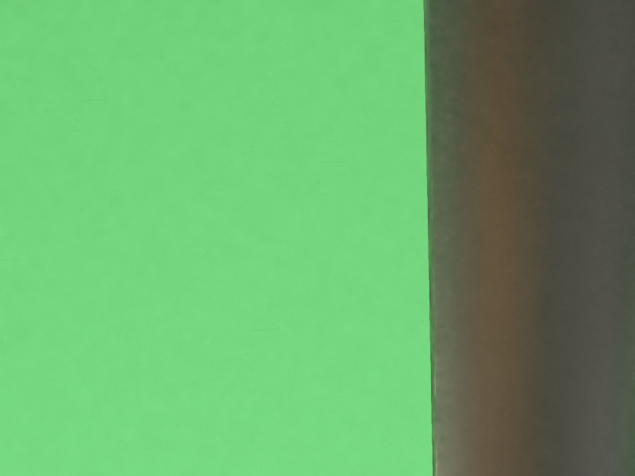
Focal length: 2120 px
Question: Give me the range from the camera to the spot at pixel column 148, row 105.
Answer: 2.58m

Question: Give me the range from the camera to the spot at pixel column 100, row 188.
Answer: 2.46m

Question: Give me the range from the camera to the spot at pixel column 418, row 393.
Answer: 2.27m

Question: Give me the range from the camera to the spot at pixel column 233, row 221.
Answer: 2.44m

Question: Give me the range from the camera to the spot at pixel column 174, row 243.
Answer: 2.40m

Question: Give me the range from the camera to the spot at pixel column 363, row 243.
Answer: 2.44m

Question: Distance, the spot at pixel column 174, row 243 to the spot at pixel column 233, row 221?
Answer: 0.08m

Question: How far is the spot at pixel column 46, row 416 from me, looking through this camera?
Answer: 2.19m

